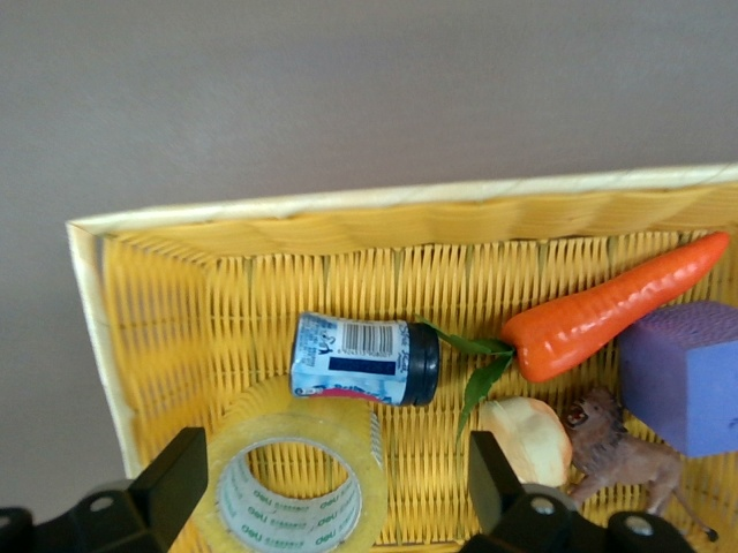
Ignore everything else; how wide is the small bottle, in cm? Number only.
4.1
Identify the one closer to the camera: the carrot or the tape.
carrot
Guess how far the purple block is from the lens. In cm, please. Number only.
22.6
